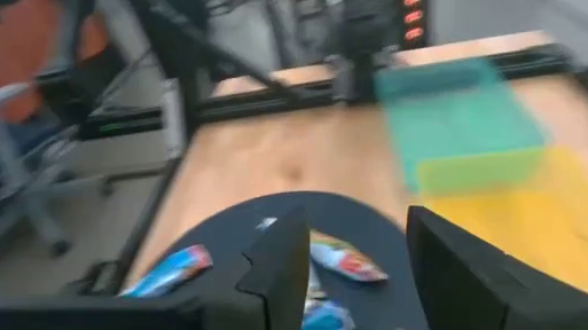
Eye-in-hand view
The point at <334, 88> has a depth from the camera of 74.6 cm.
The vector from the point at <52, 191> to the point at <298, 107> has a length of 191.7 cm.
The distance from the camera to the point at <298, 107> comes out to 75.8 cm.
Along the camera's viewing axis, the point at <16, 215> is 211.4 cm out.
